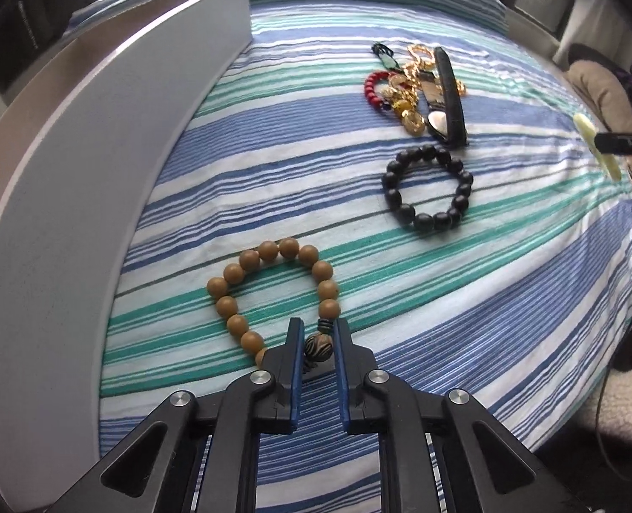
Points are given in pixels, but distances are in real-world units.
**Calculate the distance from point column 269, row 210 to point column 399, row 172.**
89 millimetres or so.

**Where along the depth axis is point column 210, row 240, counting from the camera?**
145 millimetres, roughly.

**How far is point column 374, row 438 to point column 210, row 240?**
~144 millimetres

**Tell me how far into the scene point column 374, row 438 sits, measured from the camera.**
About 109 millimetres.

